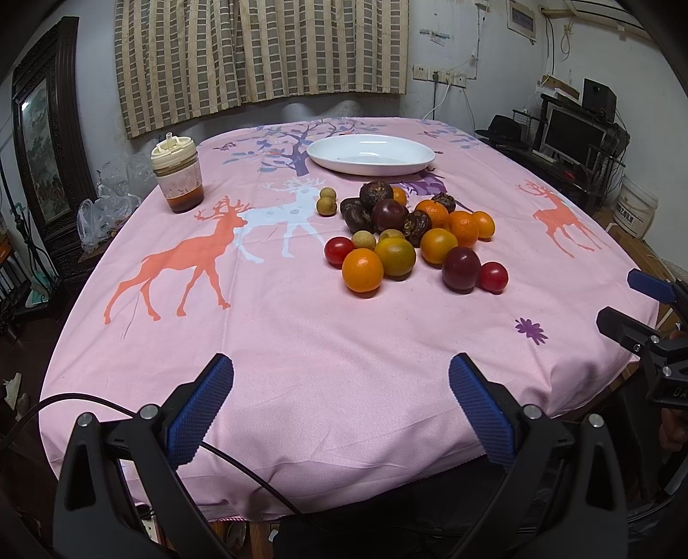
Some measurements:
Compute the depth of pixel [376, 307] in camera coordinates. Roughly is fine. 0.23 meters, roughly.
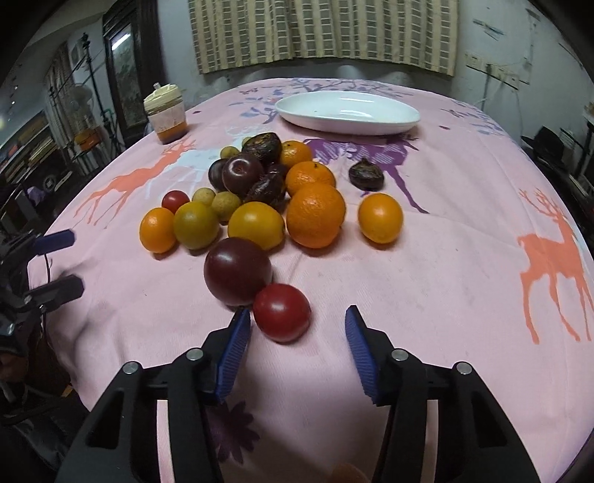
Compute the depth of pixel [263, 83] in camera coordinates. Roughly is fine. 0.64 meters, roughly.
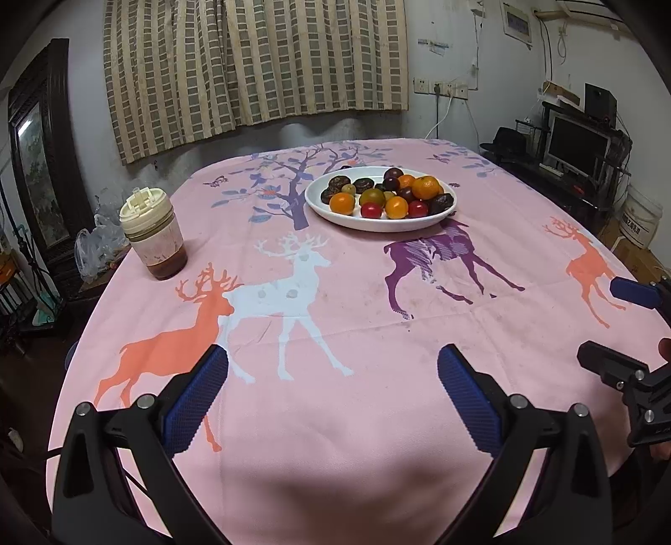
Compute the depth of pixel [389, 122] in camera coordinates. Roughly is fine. 1.10 meters, roughly.
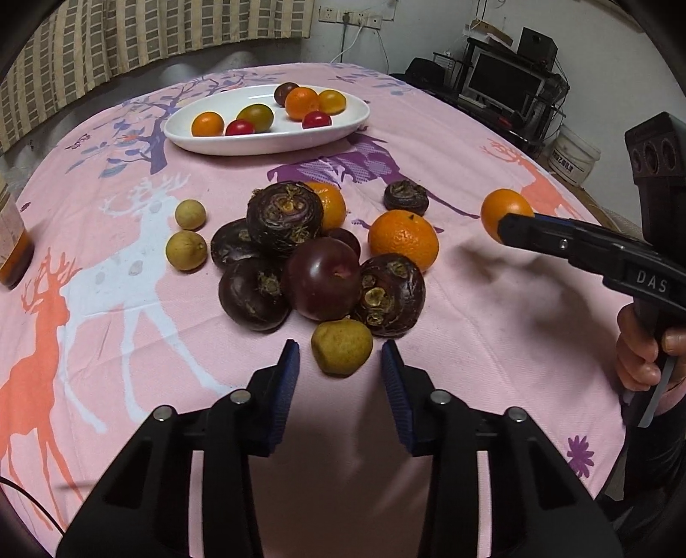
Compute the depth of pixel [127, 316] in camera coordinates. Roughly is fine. 0.12 meters, roughly.
